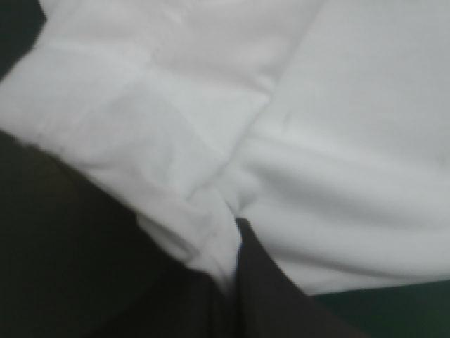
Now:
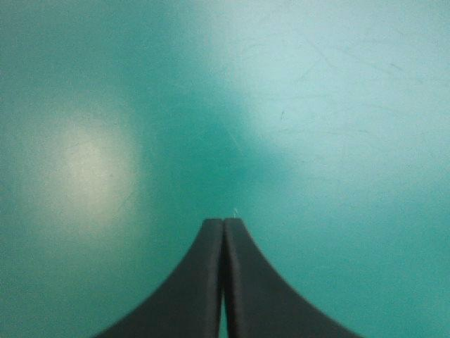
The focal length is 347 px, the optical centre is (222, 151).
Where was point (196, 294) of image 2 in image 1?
on the gripper
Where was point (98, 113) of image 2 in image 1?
out of view
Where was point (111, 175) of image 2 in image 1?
out of view
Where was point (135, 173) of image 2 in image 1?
out of view
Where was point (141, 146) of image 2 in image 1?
out of view
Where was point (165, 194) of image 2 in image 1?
out of view
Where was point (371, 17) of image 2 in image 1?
out of view
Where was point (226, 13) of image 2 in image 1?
out of view
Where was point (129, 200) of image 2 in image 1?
out of view
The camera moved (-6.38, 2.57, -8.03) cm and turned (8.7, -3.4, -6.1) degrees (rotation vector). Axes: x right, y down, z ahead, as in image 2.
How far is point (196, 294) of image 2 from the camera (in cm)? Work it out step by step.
In image 1: it moves with the camera, so can't triangulate
Depth by eye ≈ 7.3 cm
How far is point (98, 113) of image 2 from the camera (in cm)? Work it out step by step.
In image 1: out of view, so can't triangulate
Depth by eye ≈ 22.4 cm
